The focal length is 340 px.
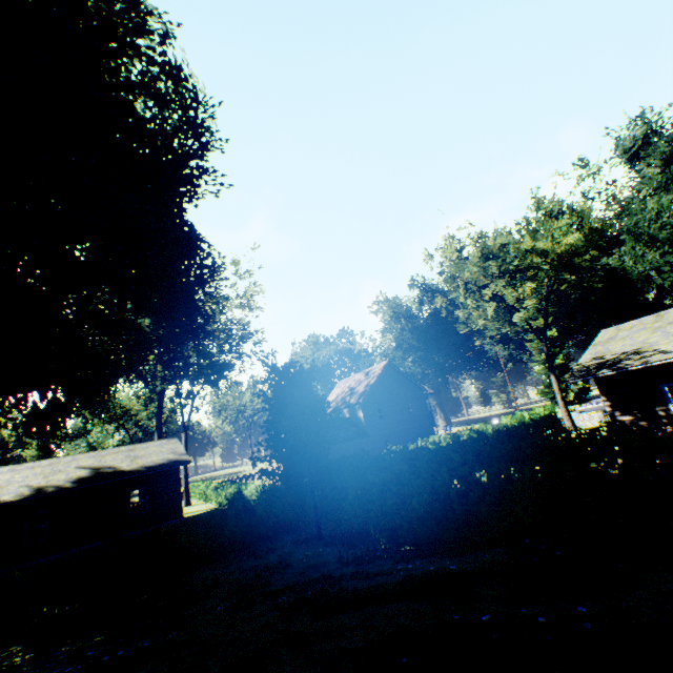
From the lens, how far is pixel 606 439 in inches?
320

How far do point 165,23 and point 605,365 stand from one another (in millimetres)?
22638

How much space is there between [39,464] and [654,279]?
69.3m

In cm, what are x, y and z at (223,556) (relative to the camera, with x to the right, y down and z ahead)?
(-526, 1024, 1565)

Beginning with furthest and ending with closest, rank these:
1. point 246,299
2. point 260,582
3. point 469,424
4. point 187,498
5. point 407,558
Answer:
point 469,424 > point 246,299 > point 187,498 > point 260,582 > point 407,558

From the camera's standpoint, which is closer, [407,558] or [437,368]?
[407,558]

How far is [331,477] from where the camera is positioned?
15734 millimetres

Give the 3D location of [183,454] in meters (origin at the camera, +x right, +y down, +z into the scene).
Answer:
(-11.10, 8.59, 24.42)

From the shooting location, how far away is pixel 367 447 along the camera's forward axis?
35.9 metres

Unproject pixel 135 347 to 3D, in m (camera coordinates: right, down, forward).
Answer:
(-14.14, 0.78, 23.62)

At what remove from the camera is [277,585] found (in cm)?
1023

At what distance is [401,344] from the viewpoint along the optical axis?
73688mm

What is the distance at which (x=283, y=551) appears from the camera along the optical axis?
1452 cm

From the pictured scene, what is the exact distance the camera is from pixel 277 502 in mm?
17609

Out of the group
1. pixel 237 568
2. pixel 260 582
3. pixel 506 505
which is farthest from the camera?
pixel 237 568

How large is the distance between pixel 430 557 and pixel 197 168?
45.9 ft

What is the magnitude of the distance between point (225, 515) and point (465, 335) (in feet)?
225

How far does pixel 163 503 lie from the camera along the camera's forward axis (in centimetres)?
2250

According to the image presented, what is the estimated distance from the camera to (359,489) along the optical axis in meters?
13.9

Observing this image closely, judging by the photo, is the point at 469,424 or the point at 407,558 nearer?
the point at 407,558

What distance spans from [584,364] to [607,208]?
2230 centimetres

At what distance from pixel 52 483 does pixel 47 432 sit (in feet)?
11.0

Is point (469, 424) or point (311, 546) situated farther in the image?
point (469, 424)
